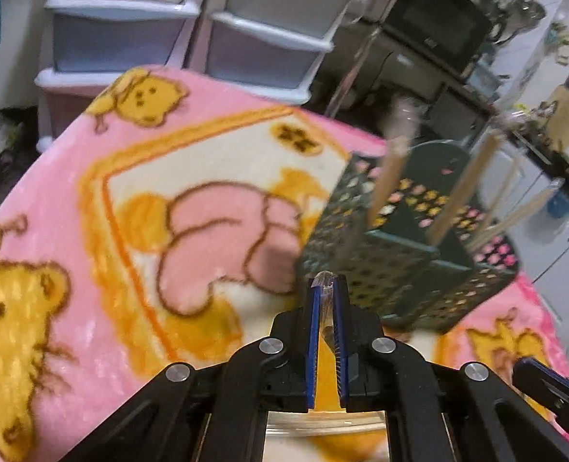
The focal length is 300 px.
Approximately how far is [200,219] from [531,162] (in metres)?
1.697

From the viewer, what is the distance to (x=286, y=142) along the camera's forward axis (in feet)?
1.445

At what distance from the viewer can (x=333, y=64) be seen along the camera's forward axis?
42.10 inches

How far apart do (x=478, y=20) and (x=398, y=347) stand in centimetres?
107.0

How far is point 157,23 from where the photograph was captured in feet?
1.492

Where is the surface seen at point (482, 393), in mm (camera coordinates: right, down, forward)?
(47, 41, 53)

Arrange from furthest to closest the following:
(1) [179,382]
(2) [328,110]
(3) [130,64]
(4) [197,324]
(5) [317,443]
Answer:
(2) [328,110], (3) [130,64], (4) [197,324], (5) [317,443], (1) [179,382]

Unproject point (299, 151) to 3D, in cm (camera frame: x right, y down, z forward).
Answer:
(2.1, -11.8, 43.3)

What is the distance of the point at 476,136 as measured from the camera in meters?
1.392

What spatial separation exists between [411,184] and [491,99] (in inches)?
65.08

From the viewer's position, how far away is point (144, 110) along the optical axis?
372mm

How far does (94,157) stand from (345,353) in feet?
1.054

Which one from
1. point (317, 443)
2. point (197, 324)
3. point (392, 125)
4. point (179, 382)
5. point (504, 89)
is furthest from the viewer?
point (504, 89)

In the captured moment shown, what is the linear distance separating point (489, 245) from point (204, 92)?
48.6 centimetres

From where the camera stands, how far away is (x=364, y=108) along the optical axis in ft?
3.592

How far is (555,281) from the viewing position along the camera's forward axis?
3.709 feet

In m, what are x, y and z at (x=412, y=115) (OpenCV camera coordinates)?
(0.471, -0.431, 0.979)

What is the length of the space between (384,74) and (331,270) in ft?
4.498

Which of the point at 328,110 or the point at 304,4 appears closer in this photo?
the point at 304,4

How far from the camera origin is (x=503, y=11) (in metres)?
0.720

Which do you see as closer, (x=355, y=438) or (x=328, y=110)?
(x=355, y=438)

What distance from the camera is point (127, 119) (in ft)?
1.124

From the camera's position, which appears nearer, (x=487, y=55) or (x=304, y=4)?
(x=304, y=4)
